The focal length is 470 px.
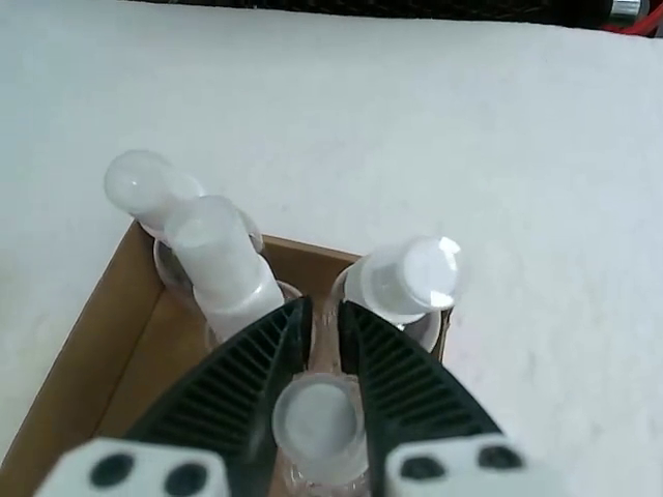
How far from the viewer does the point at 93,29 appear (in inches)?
15.65

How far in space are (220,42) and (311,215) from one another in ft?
0.59

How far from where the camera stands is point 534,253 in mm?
267

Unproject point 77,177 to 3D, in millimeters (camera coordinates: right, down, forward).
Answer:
(-171, -45, 324)

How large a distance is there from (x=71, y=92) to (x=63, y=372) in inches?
9.72

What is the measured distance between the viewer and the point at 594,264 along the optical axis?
261mm

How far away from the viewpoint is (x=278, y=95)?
0.34 m

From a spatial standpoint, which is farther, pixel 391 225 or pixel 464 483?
pixel 391 225

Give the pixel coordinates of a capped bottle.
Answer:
(319, 415)

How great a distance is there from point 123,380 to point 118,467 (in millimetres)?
196

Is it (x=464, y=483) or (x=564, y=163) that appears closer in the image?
(x=464, y=483)

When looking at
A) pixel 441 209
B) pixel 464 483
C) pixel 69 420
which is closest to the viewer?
pixel 464 483

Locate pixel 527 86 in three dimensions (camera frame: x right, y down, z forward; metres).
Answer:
(0.138, -0.108, 0.325)

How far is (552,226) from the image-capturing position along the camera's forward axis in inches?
10.78

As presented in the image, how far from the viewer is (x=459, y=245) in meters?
0.27

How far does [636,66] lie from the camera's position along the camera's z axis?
324mm

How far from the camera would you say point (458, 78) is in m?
0.33

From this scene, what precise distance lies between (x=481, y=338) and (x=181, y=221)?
0.19m
